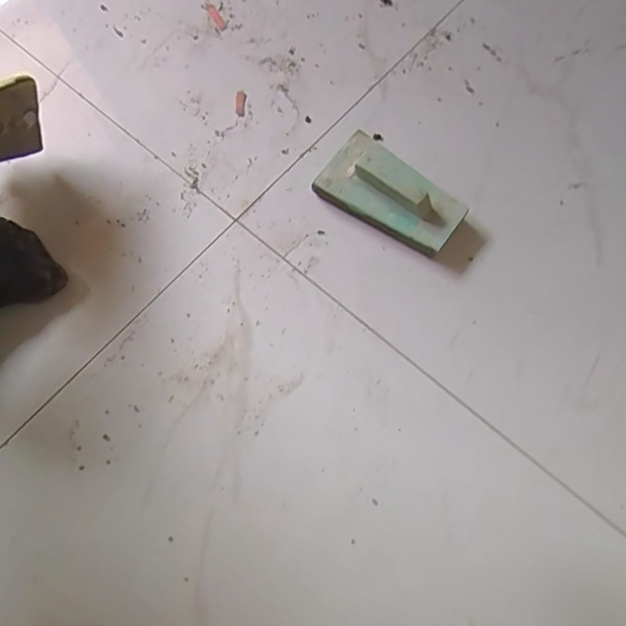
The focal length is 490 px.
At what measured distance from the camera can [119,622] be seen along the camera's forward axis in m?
0.41

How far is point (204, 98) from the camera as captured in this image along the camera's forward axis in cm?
57.1

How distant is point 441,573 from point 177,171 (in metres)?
0.48

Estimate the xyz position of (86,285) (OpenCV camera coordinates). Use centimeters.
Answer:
(-23.0, -2.8, 50.1)

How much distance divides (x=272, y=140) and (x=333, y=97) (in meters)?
0.10

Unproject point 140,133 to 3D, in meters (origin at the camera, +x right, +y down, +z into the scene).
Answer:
(-0.196, -0.204, 0.559)

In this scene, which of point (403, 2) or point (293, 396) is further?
point (403, 2)

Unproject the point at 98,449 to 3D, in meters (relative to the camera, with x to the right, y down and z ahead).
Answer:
(-0.192, 0.122, 0.443)

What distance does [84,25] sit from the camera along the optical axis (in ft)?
2.03

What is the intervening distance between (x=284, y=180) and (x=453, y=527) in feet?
1.26

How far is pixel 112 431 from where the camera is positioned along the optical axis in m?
0.45

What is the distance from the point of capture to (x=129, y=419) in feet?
1.49

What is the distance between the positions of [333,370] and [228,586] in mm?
206

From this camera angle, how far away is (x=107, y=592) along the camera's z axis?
0.41 meters

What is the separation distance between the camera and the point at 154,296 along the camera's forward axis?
49.7 centimetres

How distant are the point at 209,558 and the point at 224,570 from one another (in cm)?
1.7

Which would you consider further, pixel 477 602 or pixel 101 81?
pixel 101 81

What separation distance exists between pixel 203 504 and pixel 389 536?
16.5 centimetres

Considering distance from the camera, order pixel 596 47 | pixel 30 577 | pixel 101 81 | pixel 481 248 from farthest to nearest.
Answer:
pixel 596 47
pixel 101 81
pixel 481 248
pixel 30 577

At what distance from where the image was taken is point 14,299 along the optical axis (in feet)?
1.54

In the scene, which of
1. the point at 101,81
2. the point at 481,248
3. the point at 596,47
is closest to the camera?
the point at 481,248

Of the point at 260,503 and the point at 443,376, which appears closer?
the point at 260,503

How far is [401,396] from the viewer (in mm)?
471
